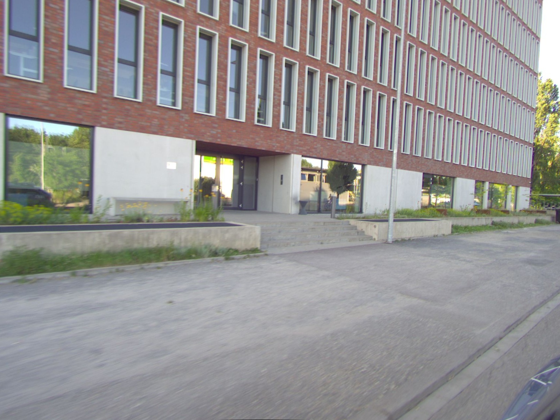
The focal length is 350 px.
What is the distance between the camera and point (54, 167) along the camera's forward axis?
9757 mm

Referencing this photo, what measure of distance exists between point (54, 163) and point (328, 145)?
11.4 m

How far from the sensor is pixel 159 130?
11.5m

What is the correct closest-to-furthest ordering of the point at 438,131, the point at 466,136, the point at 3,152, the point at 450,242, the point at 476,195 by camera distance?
the point at 3,152, the point at 450,242, the point at 438,131, the point at 466,136, the point at 476,195

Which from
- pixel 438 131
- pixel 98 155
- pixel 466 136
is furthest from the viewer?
pixel 466 136

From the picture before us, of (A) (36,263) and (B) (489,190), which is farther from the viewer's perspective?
(B) (489,190)

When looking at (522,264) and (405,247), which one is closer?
(522,264)

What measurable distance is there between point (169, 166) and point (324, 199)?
907 centimetres

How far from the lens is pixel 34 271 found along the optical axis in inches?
206

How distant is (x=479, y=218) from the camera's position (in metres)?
21.1

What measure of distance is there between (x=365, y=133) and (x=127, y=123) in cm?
1248

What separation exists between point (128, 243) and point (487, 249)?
10.5m

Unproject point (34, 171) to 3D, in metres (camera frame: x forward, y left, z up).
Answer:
(9.44, 6.93, 1.04)

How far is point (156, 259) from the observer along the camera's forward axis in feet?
21.7

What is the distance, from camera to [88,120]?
10058mm

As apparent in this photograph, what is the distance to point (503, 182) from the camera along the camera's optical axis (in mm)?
27079

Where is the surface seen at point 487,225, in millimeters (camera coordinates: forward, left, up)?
(20206, -11657, -839)

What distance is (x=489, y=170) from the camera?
29259 millimetres

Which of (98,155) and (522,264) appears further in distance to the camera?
(98,155)

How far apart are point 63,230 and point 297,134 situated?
36.2ft

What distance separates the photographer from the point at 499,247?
1169 cm

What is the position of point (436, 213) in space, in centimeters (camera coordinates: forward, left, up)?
(1902, -835, -19)

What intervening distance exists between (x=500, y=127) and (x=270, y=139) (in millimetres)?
24892
